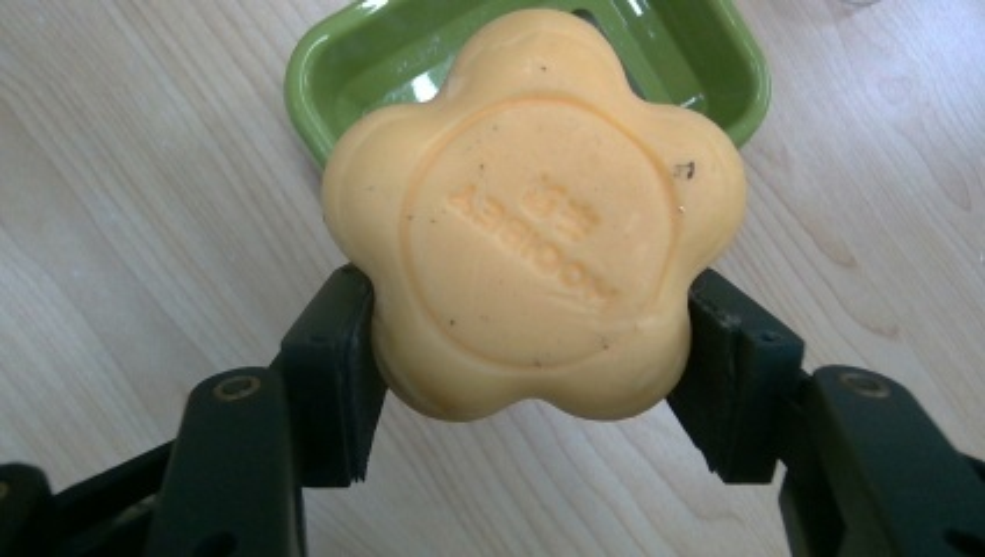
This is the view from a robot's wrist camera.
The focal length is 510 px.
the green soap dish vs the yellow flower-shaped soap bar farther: the green soap dish
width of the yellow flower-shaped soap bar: 6.1cm
